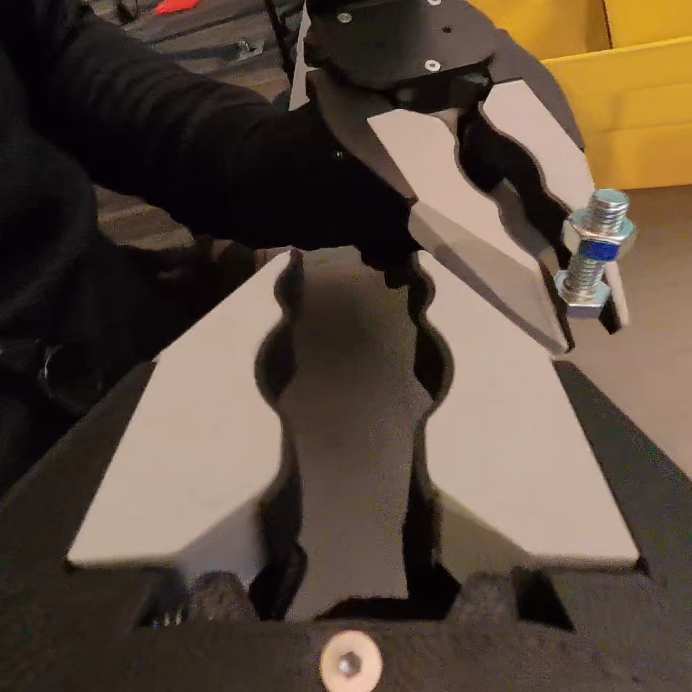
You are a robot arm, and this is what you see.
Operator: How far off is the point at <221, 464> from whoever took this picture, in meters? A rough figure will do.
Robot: 0.08
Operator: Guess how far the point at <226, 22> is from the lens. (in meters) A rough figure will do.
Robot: 2.81
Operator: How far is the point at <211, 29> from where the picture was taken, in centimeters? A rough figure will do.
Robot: 278
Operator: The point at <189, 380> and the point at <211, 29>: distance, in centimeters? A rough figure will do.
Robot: 331
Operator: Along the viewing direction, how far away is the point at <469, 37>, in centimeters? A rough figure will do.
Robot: 19
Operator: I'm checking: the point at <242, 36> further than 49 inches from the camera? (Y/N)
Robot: Y
